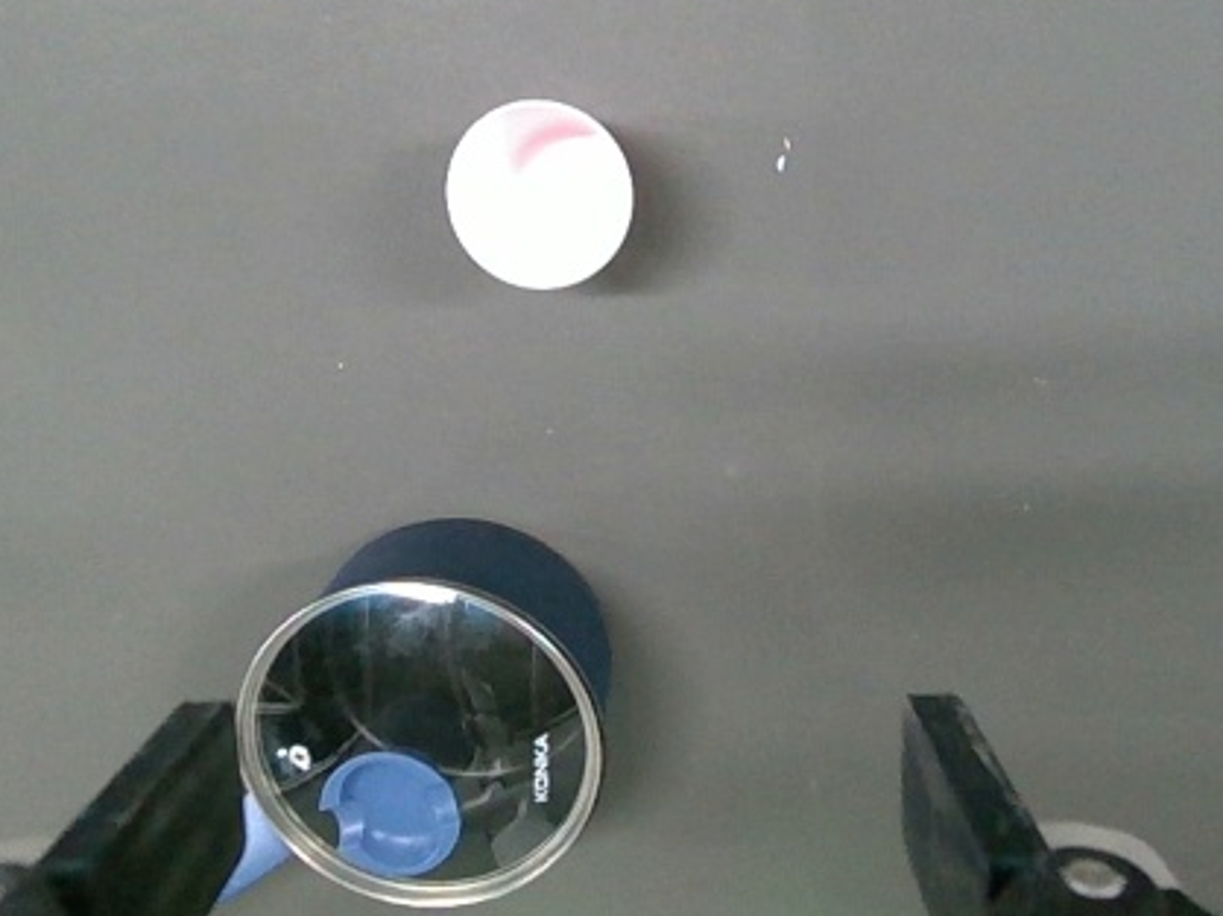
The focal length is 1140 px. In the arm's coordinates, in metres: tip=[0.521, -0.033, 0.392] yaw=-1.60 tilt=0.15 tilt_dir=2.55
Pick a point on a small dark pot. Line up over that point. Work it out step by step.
Small dark pot: at (454, 709)
Going straight down, the gripper lands at: (689, 300)
Error right in the image ≈ -0.109 m
Error up in the image ≈ -0.180 m
Image right, in the arm's axes = (cos(yaw), sin(yaw)) = (cos(-1.60), sin(-1.60)) = (-0.029, -1.000)
Image up, in the arm's axes = (-sin(yaw), cos(yaw)) = (1.000, -0.029)
Move = error right × image right + error up × image up = -0.109 × (-0.029, -1.000) + (-0.180) × (1.000, -0.029) = (-0.177, 0.114) m
Goal = tip + move = (0.521, -0.033) + (-0.177, 0.114) = (0.344, 0.081) m
Distance to move = √((-0.177)² + 0.114²) = 0.211 m
Lined up before the move (within 0.02 m)? 0.211 ≥ 0.02, so no
